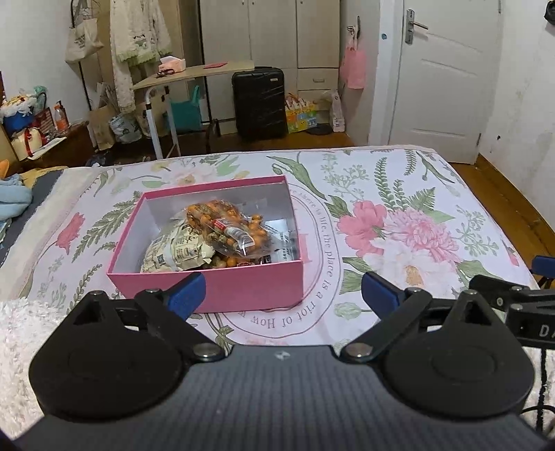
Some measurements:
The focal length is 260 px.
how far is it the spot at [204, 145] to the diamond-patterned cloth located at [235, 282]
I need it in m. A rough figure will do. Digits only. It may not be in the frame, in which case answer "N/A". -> N/A
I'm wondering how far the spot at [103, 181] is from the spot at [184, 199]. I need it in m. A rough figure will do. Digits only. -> 0.49
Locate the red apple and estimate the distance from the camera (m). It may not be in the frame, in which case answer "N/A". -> N/A
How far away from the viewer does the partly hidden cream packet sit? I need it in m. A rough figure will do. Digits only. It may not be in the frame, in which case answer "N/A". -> 0.37
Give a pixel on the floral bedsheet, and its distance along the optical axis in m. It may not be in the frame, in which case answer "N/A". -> [399, 215], 0.53 m
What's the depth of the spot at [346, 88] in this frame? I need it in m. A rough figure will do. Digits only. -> 1.75
